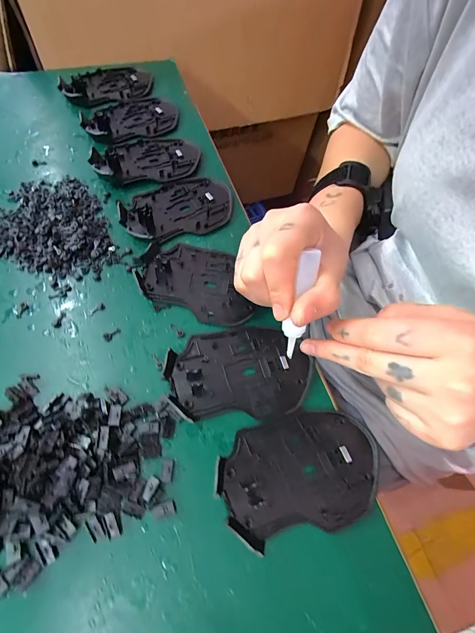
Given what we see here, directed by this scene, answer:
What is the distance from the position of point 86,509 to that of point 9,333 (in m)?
0.146

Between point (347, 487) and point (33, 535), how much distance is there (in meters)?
0.201

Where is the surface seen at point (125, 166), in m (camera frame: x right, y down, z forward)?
(-0.123, -0.158, 0.318)

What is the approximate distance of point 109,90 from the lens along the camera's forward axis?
1.272ft

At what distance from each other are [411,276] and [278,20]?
47.6cm

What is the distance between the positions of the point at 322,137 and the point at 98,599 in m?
0.883

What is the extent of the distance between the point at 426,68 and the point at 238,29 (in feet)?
1.134

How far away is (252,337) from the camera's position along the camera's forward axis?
0.241 m

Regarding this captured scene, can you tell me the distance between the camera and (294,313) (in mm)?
180

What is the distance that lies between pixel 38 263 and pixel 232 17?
456 mm

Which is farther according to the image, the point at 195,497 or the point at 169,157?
the point at 169,157

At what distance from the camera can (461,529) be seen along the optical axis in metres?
0.835

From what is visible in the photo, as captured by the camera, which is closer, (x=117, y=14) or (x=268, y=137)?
(x=117, y=14)

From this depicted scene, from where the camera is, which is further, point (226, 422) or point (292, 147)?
point (292, 147)

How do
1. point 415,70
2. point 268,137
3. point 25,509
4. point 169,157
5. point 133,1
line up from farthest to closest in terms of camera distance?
point 268,137
point 133,1
point 169,157
point 415,70
point 25,509

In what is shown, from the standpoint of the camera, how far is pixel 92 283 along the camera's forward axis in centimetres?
24.7

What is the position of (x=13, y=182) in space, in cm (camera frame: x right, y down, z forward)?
(-22.8, -13.3, 28.7)

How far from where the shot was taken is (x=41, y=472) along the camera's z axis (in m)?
0.156

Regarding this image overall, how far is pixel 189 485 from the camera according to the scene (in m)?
0.182

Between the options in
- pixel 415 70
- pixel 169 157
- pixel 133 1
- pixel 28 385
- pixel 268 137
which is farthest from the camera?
pixel 268 137

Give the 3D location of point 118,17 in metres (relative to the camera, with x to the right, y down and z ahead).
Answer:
(-0.170, -0.415, 0.434)

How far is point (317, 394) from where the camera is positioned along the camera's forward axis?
0.738 ft

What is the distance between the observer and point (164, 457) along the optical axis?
18.8cm
